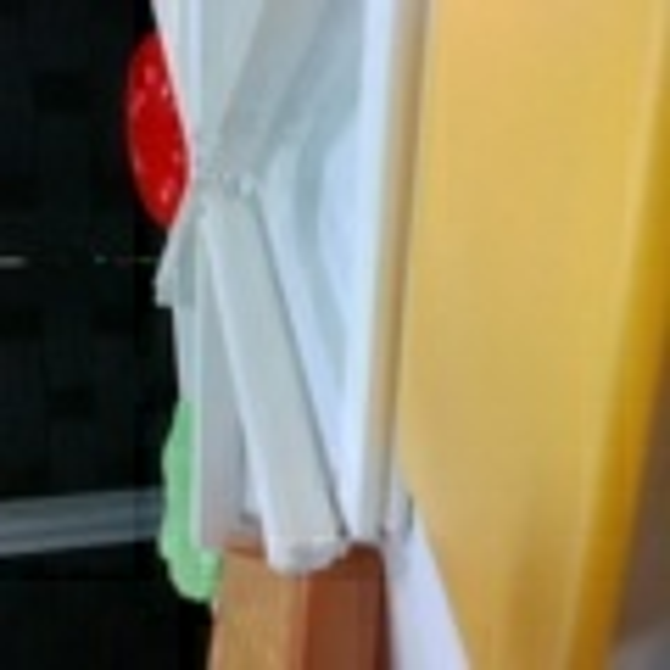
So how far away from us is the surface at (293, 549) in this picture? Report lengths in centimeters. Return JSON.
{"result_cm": 12.4}
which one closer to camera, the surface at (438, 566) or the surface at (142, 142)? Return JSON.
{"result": "surface at (438, 566)"}
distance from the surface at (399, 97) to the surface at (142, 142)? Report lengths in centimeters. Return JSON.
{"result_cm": 20.9}
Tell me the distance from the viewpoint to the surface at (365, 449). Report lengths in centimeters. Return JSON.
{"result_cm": 11.9}
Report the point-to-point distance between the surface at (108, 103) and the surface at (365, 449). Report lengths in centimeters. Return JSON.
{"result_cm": 55.6}
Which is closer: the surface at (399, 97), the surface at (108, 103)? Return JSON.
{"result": "surface at (399, 97)"}
